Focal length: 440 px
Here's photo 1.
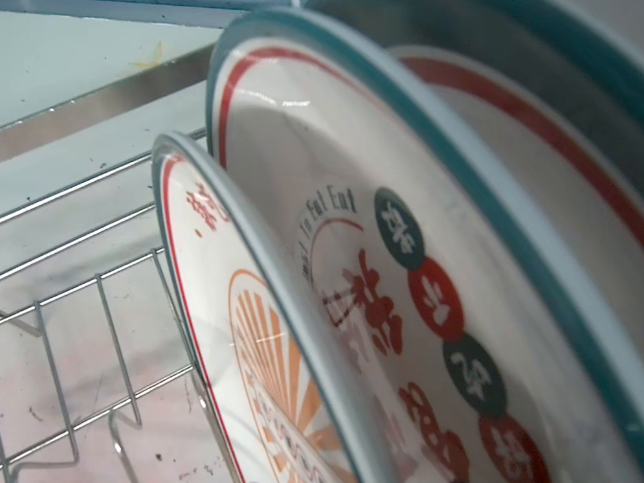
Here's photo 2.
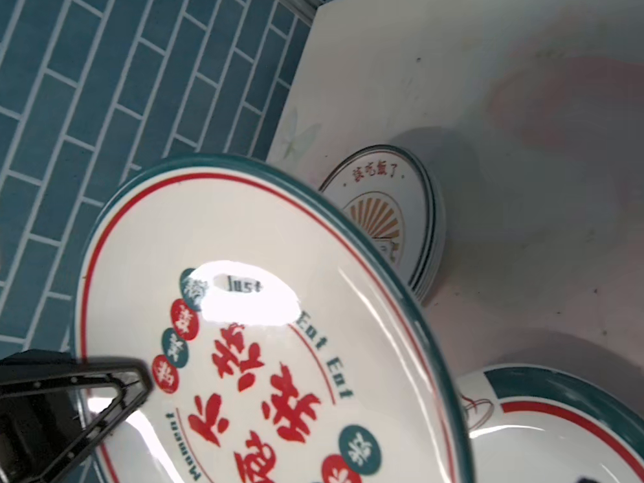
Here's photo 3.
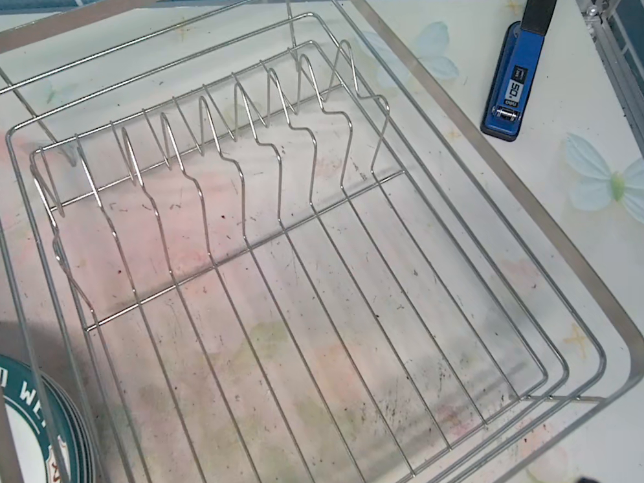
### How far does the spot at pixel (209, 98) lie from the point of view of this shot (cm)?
~45.8 cm

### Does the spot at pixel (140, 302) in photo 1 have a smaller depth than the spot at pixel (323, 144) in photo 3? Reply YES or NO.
YES

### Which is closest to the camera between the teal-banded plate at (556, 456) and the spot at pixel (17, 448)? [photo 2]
the spot at pixel (17, 448)

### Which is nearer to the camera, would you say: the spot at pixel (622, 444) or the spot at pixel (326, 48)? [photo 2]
the spot at pixel (622, 444)

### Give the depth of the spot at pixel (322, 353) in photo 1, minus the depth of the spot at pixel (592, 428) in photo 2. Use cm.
-16.9 cm

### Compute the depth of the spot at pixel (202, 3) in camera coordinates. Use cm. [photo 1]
~34.4 cm

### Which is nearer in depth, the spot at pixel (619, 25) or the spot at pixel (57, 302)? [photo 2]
the spot at pixel (619, 25)

